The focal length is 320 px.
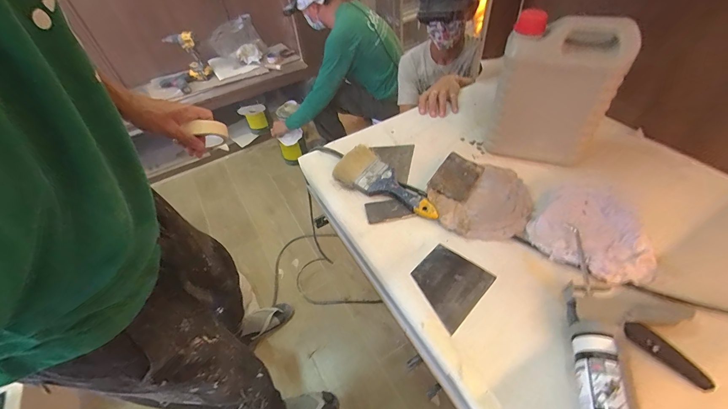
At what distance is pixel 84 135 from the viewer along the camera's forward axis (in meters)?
0.26

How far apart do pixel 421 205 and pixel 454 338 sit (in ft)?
0.71

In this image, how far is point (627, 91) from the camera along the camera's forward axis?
58.2cm

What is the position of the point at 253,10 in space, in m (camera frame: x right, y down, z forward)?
(-0.551, -0.967, 1.599)

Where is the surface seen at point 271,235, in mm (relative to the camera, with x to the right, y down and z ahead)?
(-422, 140, 1472)

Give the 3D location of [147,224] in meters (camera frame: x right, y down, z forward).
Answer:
(-0.259, 0.024, 0.385)

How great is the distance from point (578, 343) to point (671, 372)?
95mm

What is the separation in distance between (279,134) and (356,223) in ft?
3.90

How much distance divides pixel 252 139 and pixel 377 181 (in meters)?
1.44

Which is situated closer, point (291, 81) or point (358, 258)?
point (358, 258)

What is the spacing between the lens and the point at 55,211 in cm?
24.7

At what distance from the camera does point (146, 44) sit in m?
1.46

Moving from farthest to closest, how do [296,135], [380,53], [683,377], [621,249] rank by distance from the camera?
[296,135]
[380,53]
[621,249]
[683,377]

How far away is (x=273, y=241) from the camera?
56.94 inches

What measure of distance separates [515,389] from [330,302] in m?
0.97

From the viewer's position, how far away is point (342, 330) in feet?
3.94

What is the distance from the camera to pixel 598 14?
44.7 centimetres

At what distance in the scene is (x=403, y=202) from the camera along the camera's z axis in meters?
0.56

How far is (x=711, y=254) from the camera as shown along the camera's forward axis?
0.45 metres

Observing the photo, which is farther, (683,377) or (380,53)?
(380,53)

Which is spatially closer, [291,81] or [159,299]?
[159,299]

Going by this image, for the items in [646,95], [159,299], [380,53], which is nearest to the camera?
[159,299]

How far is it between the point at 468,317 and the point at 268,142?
1614 millimetres
